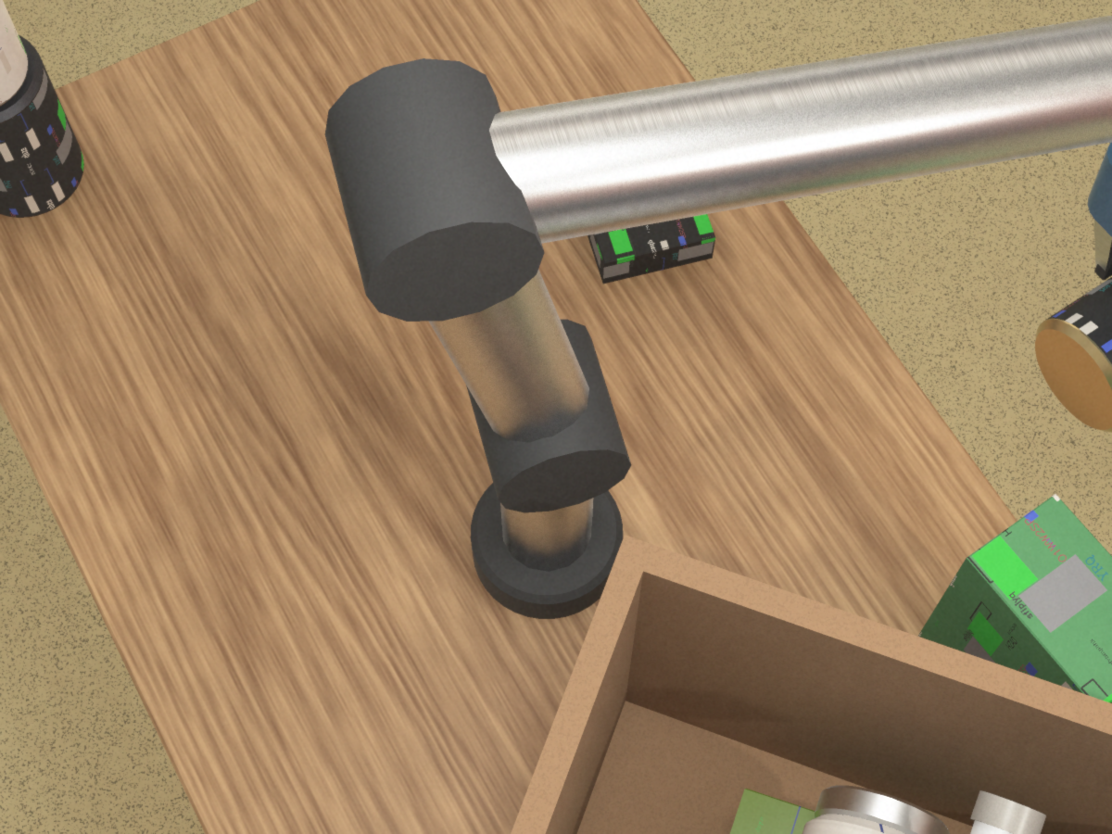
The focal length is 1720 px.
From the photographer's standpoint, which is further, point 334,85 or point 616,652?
point 334,85

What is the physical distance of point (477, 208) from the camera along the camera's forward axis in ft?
2.014

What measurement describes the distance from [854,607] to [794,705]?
0.147 metres

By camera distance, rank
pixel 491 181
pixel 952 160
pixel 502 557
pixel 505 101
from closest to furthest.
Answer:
pixel 491 181 < pixel 952 160 < pixel 502 557 < pixel 505 101

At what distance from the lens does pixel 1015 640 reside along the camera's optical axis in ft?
2.800

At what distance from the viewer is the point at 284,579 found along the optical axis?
3.360ft

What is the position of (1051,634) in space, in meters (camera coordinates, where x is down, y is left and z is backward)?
(0.105, -0.240, -0.832)

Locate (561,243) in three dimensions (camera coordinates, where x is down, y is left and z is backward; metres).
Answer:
(-0.114, -0.003, -1.123)

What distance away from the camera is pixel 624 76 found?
3.870 ft

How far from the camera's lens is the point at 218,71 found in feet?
3.874

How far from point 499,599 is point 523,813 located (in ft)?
0.882

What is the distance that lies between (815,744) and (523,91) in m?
0.496

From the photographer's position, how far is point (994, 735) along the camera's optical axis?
81.6 cm

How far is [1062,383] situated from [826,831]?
0.310 m

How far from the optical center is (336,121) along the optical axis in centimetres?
64.7

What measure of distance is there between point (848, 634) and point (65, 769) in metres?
1.054

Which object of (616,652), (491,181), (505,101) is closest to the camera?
(491,181)

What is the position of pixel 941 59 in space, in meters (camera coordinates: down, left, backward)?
(-0.142, -0.153, -0.682)

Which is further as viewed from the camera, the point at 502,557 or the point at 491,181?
the point at 502,557

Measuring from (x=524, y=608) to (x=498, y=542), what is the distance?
41 millimetres

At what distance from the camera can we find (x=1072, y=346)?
3.101 feet

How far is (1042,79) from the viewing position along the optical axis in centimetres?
68.6
